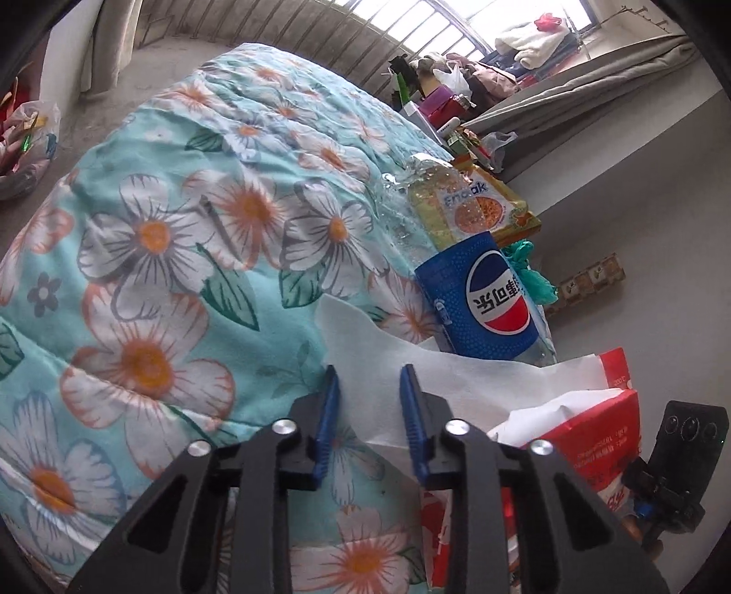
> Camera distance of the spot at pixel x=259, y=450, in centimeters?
6.6 cm from the camera.
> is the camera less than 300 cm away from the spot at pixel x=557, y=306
yes
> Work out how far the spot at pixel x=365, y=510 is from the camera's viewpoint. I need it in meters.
The spot at pixel x=365, y=510 sits about 0.102 m away.
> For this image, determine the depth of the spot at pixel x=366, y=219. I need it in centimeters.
That's 17.8 cm.
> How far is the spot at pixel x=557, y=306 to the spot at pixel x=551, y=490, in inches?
67.4 in
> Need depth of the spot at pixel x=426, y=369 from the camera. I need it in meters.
About 0.124 m from the camera.
